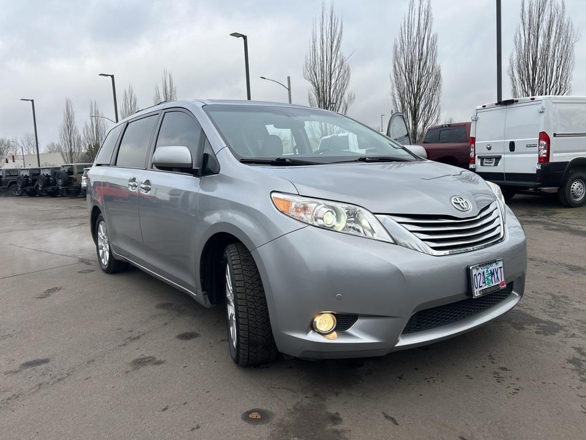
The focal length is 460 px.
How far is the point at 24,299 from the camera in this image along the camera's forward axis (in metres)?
4.43

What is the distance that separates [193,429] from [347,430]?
721 millimetres

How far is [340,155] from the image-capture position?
3182 mm

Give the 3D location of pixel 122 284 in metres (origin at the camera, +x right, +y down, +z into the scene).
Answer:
(-1.76, 0.67, 4.80)

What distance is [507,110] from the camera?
8.92 meters

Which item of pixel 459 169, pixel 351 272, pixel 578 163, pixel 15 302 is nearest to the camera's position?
pixel 351 272

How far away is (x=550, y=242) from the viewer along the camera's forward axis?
19.7 feet

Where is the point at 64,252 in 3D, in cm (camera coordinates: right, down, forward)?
(-331, 48, 673)

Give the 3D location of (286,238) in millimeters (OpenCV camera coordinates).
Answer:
(-30, 89, 2279)

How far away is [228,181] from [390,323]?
4.11ft

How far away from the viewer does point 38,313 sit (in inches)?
157

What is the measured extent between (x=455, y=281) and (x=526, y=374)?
772mm

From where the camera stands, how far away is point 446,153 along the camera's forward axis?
12.2 m

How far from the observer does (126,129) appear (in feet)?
15.5

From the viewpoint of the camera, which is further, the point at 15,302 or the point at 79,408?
the point at 15,302

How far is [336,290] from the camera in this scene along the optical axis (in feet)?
7.18

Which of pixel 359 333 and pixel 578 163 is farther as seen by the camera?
pixel 578 163

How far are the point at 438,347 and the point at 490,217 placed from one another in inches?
34.7

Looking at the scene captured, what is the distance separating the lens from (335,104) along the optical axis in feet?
69.8

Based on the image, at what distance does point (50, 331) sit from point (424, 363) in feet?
9.04

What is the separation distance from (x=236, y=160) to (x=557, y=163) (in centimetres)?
756

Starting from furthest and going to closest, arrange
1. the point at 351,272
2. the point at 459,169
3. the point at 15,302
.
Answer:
the point at 15,302 > the point at 459,169 > the point at 351,272
